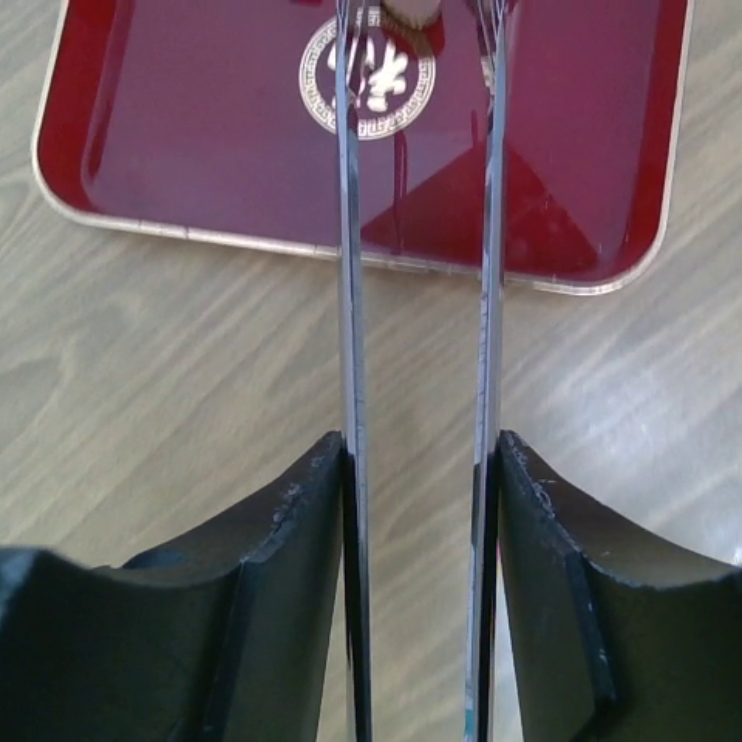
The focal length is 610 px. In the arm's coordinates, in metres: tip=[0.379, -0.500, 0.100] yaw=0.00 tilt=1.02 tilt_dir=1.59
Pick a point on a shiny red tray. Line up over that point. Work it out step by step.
Shiny red tray: at (186, 122)
Going straight down, the gripper lands at: (431, 450)
Gap right in the image ≈ -0.095 m
Gap up in the image ≈ 0.128 m
Image right, in the arm's axes = (cos(yaw), sin(yaw)) = (cos(0.00), sin(0.00)) = (1.000, 0.000)
Image up, in the arm's axes = (-sin(yaw), cos(yaw)) = (0.000, 1.000)
Move = gap right × image right + gap up × image up = -0.095 × (1.000, 0.000) + 0.128 × (0.000, 1.000) = (-0.095, 0.128) m
Target = tip + move = (0.379, -0.500) + (-0.095, 0.128) = (0.284, -0.372) m
Length of the move = √((-0.095)² + 0.128²) = 0.159 m
Lined up before the move (within 0.02 m)? 0.159 ≥ 0.02, so no
